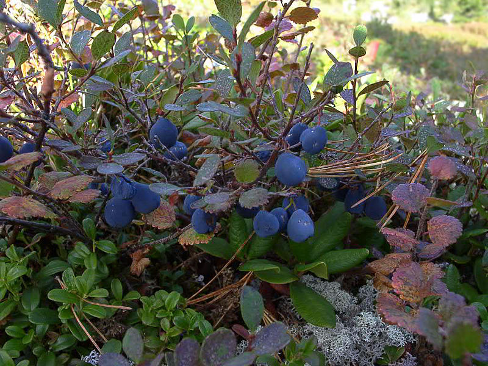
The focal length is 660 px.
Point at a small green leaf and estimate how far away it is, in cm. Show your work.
Location: (251, 307)
Opposite edges: (249, 286), (254, 331)
Size in the image = sqrt((254 - 249)^2 + (331 - 286)^2) = 45 px
Actual size ≈ 1.5 cm
Distance = focal length * actual size / size in the image = 660 * 1.5 / 45 = 22.0 cm
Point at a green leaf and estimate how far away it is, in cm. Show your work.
Location: (343, 259)
Opposite edges: (318, 260), (368, 254)
Size in the image = sqrt((368 - 318)^2 + (260 - 254)^2) = 50 px
Actual size ≈ 1.9 cm
Distance = focal length * actual size / size in the image = 660 * 1.9 / 50 = 25.1 cm
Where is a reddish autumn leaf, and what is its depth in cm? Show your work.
Location: (416, 282)
Opposite edges: (391, 278), (444, 287)
Size in the image = sqrt((444 - 391)^2 + (287 - 278)^2) = 54 px
Actual size ≈ 1.7 cm
Distance = focal length * actual size / size in the image = 660 * 1.7 / 54 = 20.8 cm
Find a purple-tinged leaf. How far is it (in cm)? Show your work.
Location: (410, 196)
Opposite edges: (391, 197), (428, 196)
Size in the image = sqrt((428 - 391)^2 + (197 - 196)^2) = 37 px
Actual size ≈ 1.2 cm
Distance = focal length * actual size / size in the image = 660 * 1.2 / 37 = 21.4 cm
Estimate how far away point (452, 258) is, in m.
0.267
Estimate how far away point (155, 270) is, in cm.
26.8
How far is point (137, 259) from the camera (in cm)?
24.4
